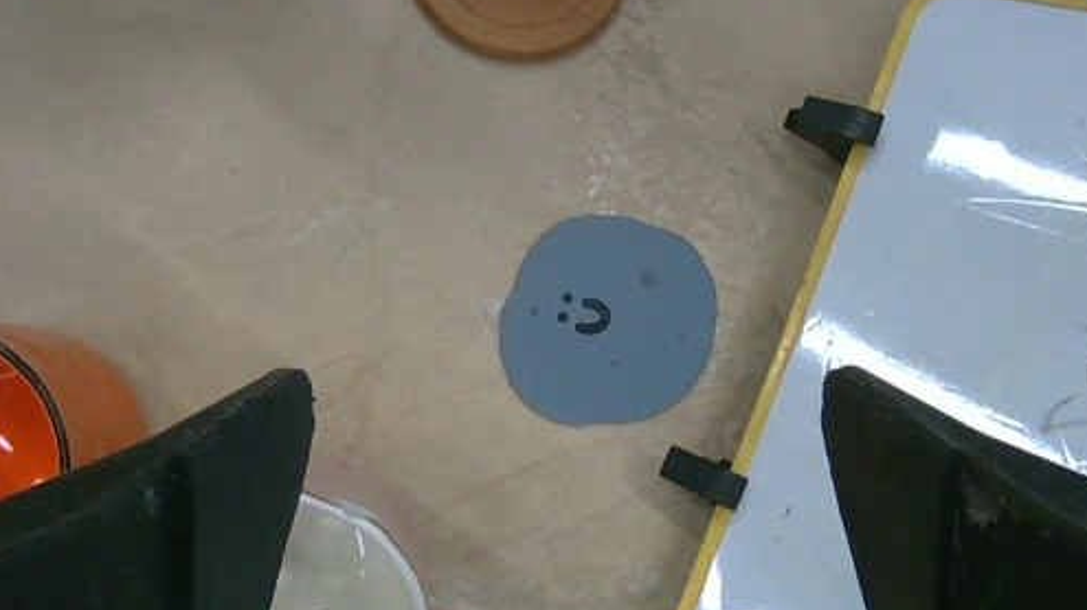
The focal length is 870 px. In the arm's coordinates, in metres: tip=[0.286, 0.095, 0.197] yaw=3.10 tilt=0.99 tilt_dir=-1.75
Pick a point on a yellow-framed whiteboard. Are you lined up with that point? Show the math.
Yellow-framed whiteboard: at (1041, 303)
Spot straight below the gripper: (473, 374)
Error right in the picture ≈ 0.193 m
Error up in the picture ≈ 0.024 m
Picture right, in the arm's axes = (cos(yaw), sin(yaw)) = (cos(3.10), sin(3.10)) = (-0.999, 0.042)
Picture up, in the arm's axes = (-sin(yaw), cos(yaw)) = (-0.042, -0.999)
Move = error right × picture right + error up × picture up = 0.193 × (-0.999, 0.042) + 0.024 × (-0.042, -0.999) = (-0.194, -0.016) m
Target = tip + move = (0.286, 0.095) + (-0.194, -0.016) = (0.092, 0.079) m
Distance to move = √((-0.194)² + (-0.016)²) = 0.195 m
Lined up (within 0.02 m)? 0.195 ≥ 0.02, so no
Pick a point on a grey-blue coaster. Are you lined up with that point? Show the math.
Grey-blue coaster: at (607, 323)
Spot straight below the gripper: (473, 374)
Error right in the picture ≈ 0.051 m
Error up in the picture ≈ 0.020 m
Picture right, in the arm's axes = (cos(yaw), sin(yaw)) = (cos(3.10), sin(3.10)) = (-0.999, 0.042)
Picture up, in the arm's axes = (-sin(yaw), cos(yaw)) = (-0.042, -0.999)
Move = error right × picture right + error up × picture up = 0.051 × (-0.999, 0.042) + 0.020 × (-0.042, -0.999) = (-0.052, -0.018) m
Target = tip + move = (0.286, 0.095) + (-0.052, -0.018) = (0.234, 0.077) m
Distance to move = √((-0.052)² + (-0.018)²) = 0.055 m
Lined up (within 0.02 m)? 0.055 ≥ 0.02, so no
